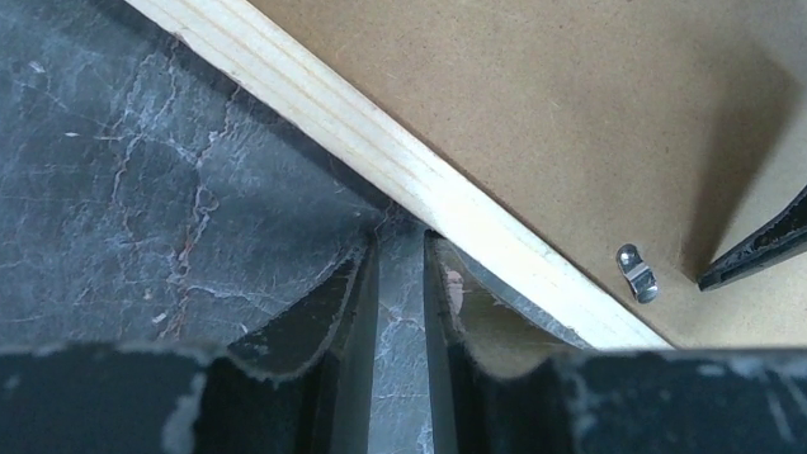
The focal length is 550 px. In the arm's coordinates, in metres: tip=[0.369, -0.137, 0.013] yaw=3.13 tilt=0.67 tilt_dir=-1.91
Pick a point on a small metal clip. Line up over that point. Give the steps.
Small metal clip: at (637, 273)
Going straight down, the gripper lands at: (394, 236)
Error right in the picture ≈ 0.074 m
Error up in the picture ≈ -0.017 m
Picture right, in the arm's axes = (cos(yaw), sin(yaw)) = (cos(3.13), sin(3.13)) = (-1.000, 0.012)
Picture up, in the arm's axes = (-sin(yaw), cos(yaw)) = (-0.012, -1.000)
Move = error right × picture right + error up × picture up = 0.074 × (-1.000, 0.012) + (-0.017) × (-0.012, -1.000) = (-0.074, 0.018) m
Target = tip + move = (0.369, -0.137) + (-0.074, 0.018) = (0.295, -0.119) m
Distance to move = √((-0.074)² + 0.018²) = 0.076 m
Lined up before moving (within 0.02 m)? 0.076 ≥ 0.02, so no
